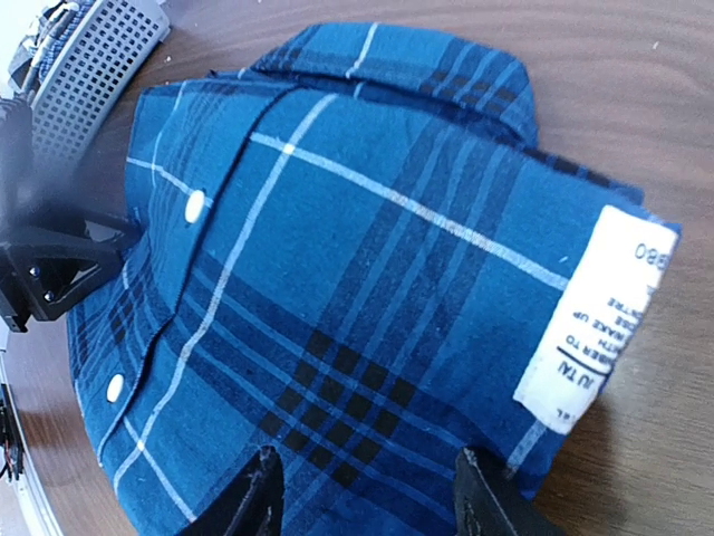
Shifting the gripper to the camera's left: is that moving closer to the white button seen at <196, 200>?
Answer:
yes
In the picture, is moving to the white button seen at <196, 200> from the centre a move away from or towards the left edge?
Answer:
towards
